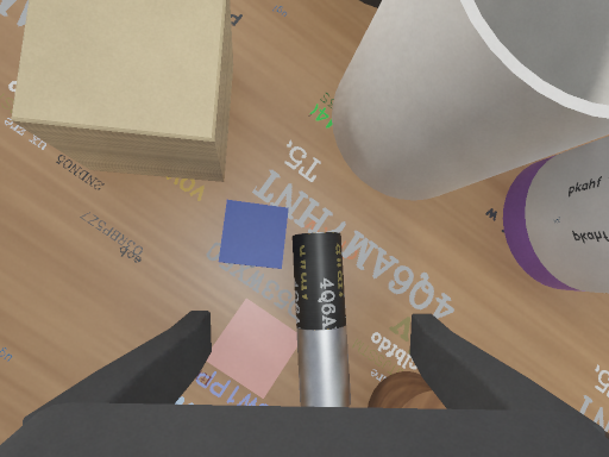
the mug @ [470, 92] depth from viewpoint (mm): 88
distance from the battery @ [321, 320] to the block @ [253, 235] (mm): 43
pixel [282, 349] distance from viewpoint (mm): 160
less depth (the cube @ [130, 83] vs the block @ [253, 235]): cube
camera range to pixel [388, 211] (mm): 175
